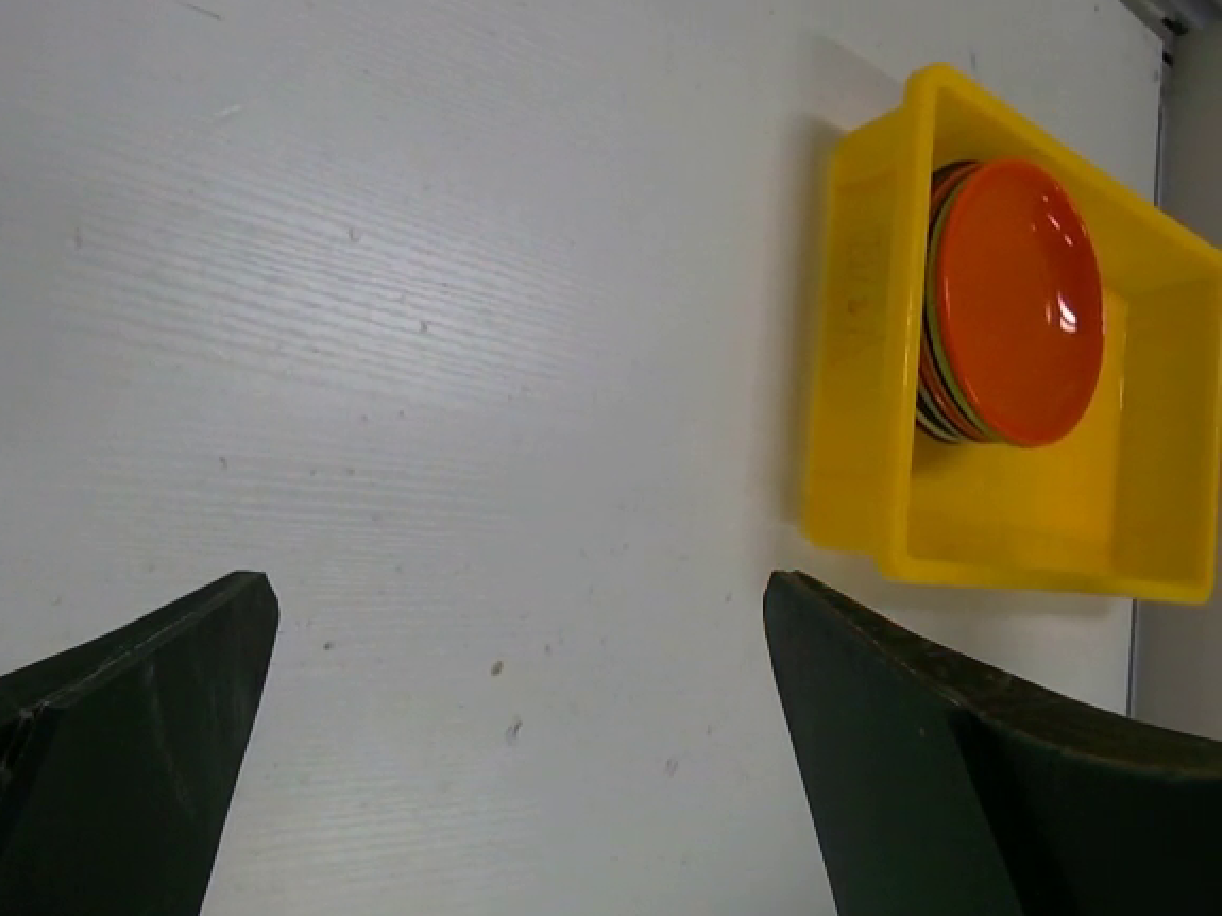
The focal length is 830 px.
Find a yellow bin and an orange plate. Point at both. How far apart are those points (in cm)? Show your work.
Yellow bin: pixel (1106, 509), depth ≈ 60.4 cm
Orange plate: pixel (1021, 294), depth ≈ 43.3 cm
Difference in the image plane ≈ 19.7 cm
Depth difference = 60.4 − 43.3 = 17.1 cm
Straight-line distance = √(difference in the image plane² + depth difference²) = √(19.7² + 17.1²) = 26.1 cm
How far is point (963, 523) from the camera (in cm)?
50.3
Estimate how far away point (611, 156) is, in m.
0.358
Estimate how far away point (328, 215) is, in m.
0.290
